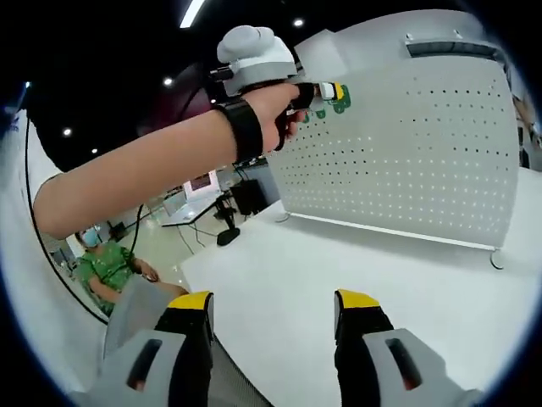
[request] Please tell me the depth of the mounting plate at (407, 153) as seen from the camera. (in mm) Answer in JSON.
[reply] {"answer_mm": 258}
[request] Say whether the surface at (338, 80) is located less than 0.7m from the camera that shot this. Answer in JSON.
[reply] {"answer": true}
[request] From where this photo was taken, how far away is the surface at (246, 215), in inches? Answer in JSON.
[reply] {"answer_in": 120.1}
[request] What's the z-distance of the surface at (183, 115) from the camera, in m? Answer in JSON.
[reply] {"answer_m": 0.653}
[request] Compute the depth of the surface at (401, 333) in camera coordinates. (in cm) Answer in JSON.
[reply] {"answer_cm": 4.6}
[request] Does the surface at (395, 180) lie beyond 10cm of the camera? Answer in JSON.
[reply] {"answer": true}
